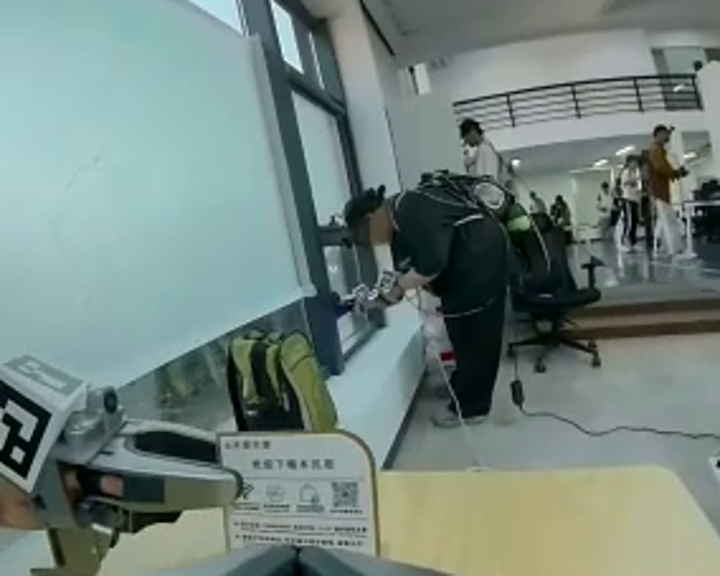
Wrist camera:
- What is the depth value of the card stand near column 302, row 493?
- 0.2 m
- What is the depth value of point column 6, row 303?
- 0.6 m
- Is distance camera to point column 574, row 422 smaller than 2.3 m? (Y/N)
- Y
